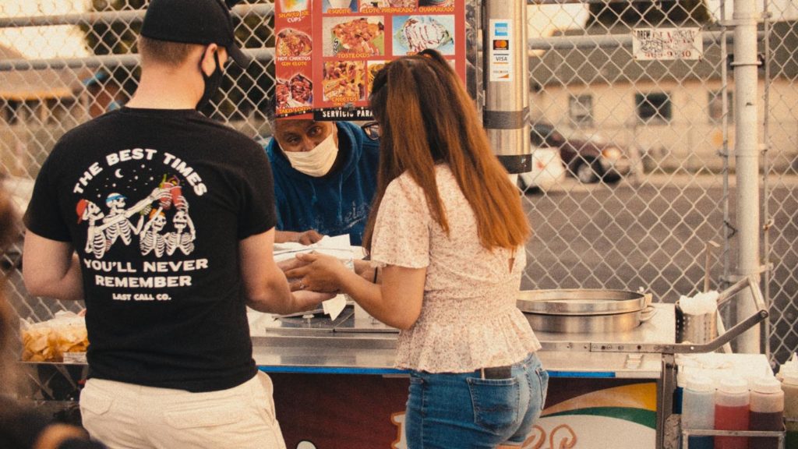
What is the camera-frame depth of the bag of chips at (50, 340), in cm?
363.9
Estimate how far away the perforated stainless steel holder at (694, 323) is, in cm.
333.8
